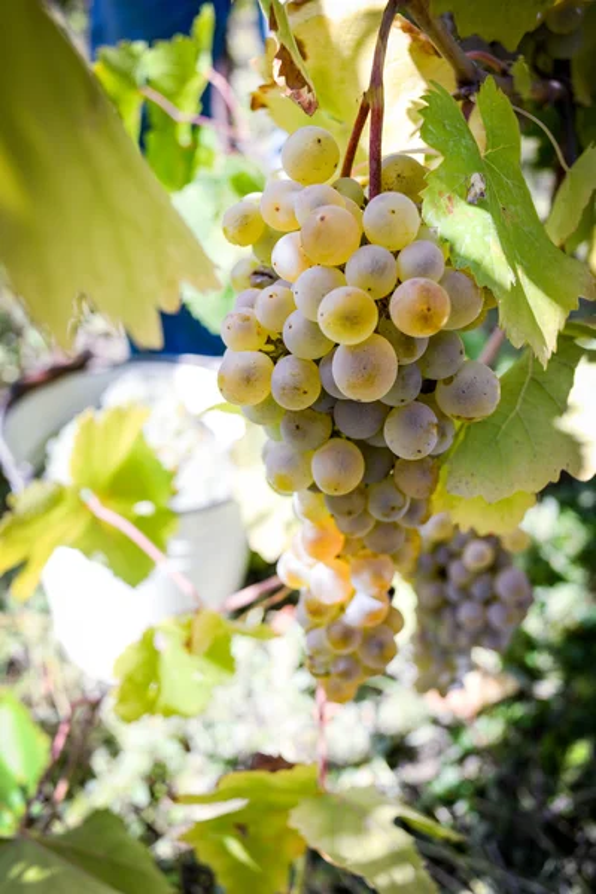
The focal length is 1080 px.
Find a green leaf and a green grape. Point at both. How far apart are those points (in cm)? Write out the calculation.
Green leaf: at (519, 432), depth ≈ 31.1 cm
Green grape: at (365, 368), depth ≈ 25.6 cm
Difference across the image ≈ 5.0 cm
Depth difference = 31.1 − 25.6 = 5.5 cm
Straight-line distance = √(difference across the image² + depth difference²) = √(5.0² + 5.5²) = 7.4 cm
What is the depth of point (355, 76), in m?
0.32
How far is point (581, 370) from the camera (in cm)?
32.6
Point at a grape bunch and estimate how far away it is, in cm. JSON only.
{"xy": [349, 386], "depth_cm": 25.8}
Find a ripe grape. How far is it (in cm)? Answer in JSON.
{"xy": [419, 307], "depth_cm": 25.0}
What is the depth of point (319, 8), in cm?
30.8
